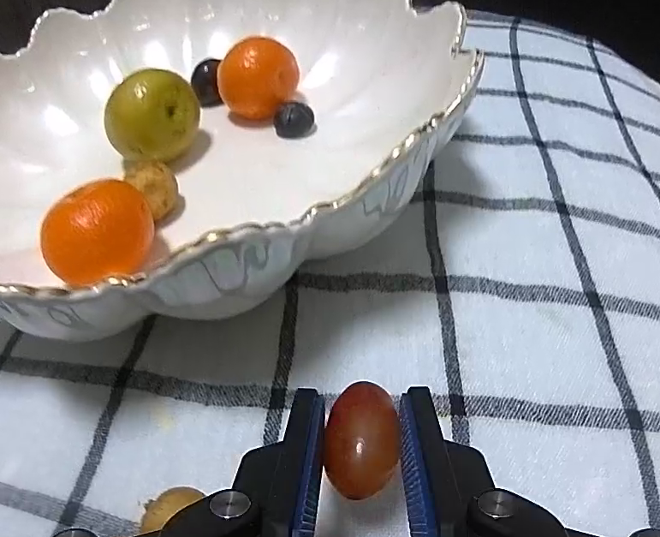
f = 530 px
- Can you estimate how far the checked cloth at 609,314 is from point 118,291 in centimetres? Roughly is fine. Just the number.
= 17
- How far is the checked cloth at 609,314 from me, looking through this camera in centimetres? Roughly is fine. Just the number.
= 18
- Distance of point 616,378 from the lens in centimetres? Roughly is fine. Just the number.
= 16
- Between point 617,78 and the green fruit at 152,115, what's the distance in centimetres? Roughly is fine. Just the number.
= 29
